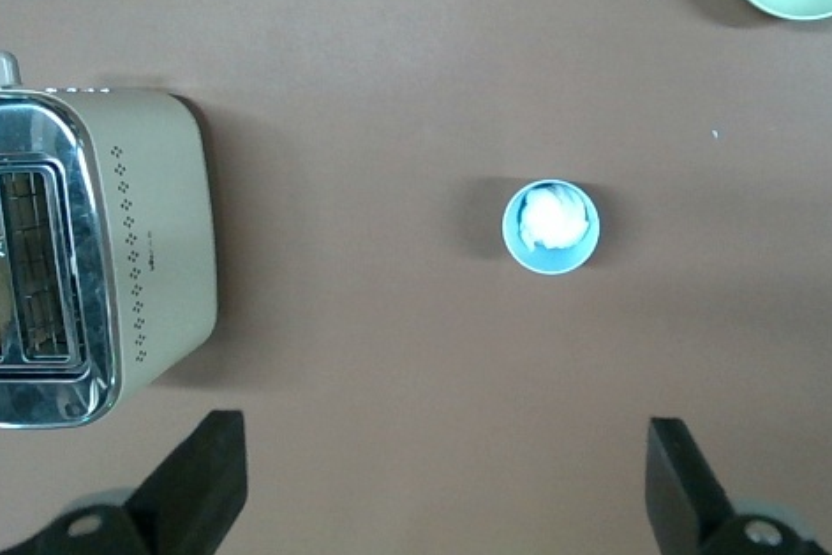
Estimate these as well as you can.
Determine the vertical component, in the gripper camera image, of the toaster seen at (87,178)'s offset from the gripper's pointing line. Tell me briefly.
=> A correction of 0.047 metres up.
How much further along its pointing direction must the tool tip go to reach the level of the toaster? Tell me briefly.
=> About 0.314 metres, forward only.
What lateral offset do the fingertips have to make up to be aligned with the toaster? Tell me briefly.
=> 0.271 metres left.
